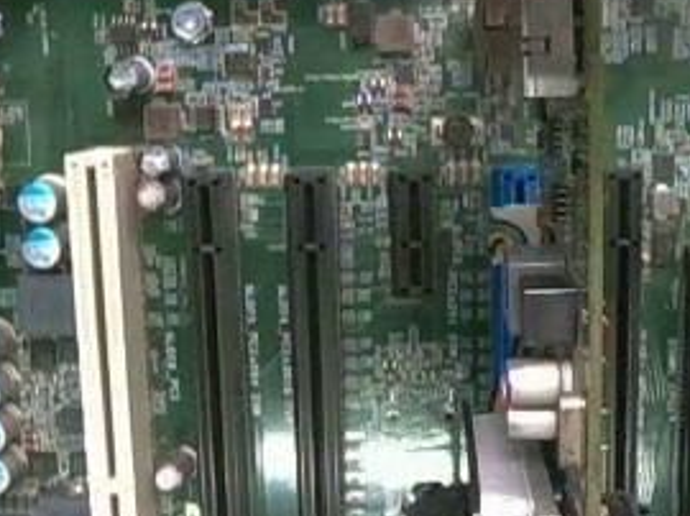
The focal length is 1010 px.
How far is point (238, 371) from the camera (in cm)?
21.0
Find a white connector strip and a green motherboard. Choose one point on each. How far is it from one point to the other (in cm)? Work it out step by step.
White connector strip: pixel (108, 269), depth ≈ 19.6 cm
Green motherboard: pixel (346, 118), depth ≈ 20.4 cm
Difference across the image ≈ 5.4 cm
Depth difference = 20.4 - 19.6 = 0.8 cm
Distance = sqrt(difference across the image^2 + depth difference^2) = sqrt(5.4^2 + 0.8^2) = 5.5 cm
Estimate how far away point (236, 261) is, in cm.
20.5
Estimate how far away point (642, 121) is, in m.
0.205
